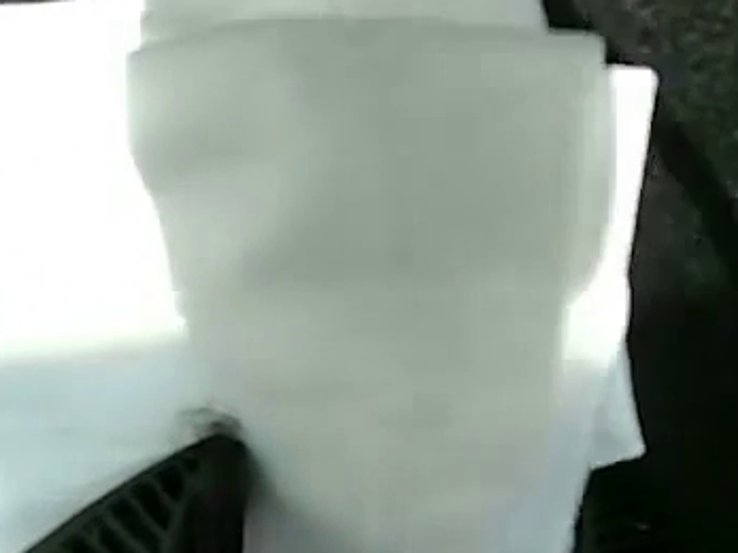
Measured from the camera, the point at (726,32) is 10.7 cm away.
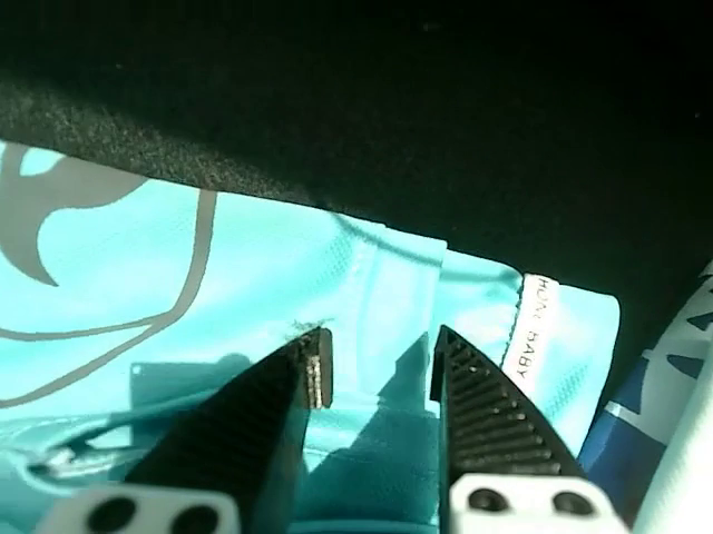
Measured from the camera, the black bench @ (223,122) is 15.2 cm away.
